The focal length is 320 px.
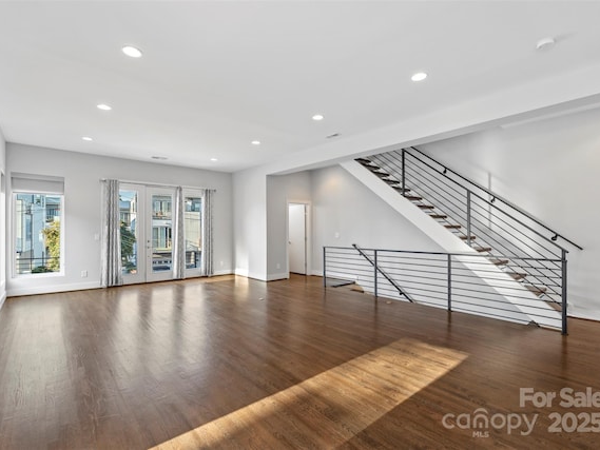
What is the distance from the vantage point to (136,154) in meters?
6.78

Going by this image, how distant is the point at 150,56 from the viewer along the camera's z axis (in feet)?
9.60

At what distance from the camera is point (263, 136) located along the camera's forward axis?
5.53 meters

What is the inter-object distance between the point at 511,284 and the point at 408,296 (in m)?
1.99

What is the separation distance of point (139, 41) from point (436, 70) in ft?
9.26

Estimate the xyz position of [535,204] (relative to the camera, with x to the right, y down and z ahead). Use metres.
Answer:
(3.79, -0.32, 5.28)

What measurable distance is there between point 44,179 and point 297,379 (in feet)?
22.0

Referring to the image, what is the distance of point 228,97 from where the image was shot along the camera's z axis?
390cm

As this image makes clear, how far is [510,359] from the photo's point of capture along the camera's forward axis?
3.22 metres

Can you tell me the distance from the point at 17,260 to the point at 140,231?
2.27 metres

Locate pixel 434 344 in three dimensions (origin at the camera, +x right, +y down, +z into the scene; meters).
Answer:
(1.51, 1.34, 3.64)

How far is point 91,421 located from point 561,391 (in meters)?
3.54

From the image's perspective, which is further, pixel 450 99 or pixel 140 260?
pixel 140 260

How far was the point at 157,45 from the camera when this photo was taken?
2.76m

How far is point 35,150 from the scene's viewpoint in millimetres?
6117

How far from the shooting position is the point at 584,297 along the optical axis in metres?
4.79

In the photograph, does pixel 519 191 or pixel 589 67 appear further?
pixel 519 191

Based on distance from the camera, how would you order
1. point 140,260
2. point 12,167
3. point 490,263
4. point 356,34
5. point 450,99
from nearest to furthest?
point 356,34, point 450,99, point 490,263, point 12,167, point 140,260

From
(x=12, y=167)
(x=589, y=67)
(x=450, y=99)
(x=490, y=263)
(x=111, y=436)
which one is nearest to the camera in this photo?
(x=111, y=436)

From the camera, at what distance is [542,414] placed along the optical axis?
7.57 ft

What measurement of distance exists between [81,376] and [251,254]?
5616 millimetres

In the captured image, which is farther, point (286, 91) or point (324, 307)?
point (324, 307)

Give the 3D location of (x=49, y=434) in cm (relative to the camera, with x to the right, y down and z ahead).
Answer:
(-160, 134, 200)
